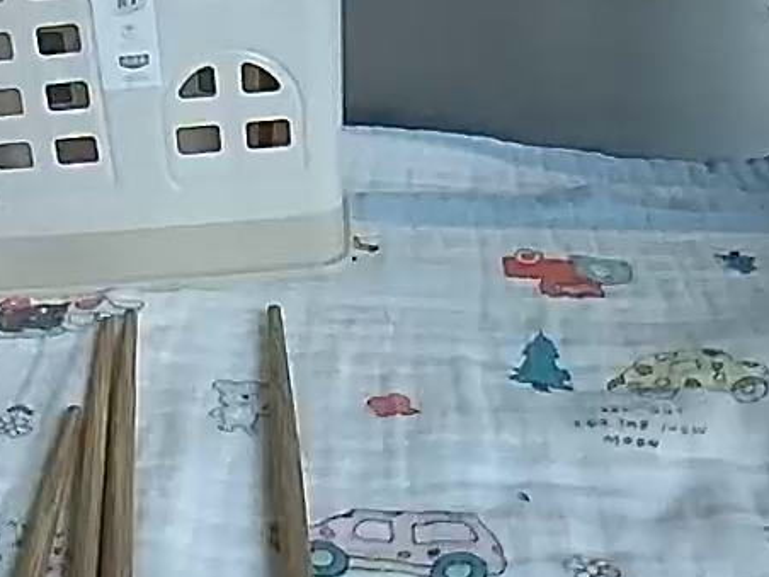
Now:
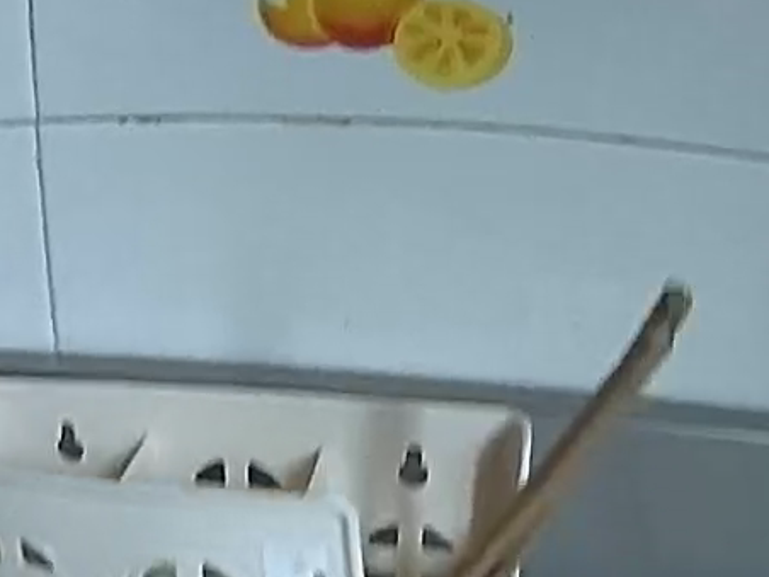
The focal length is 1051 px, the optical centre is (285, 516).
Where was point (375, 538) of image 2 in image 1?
out of view
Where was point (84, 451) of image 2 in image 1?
out of view
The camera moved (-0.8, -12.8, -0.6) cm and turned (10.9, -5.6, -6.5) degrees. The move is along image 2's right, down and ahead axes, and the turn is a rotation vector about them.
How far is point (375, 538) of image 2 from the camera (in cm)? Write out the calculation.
In image 1: out of view, so can't triangulate
Depth: about 36.9 cm
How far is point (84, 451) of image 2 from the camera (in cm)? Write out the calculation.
In image 1: out of view, so can't triangulate
Depth: about 37.3 cm
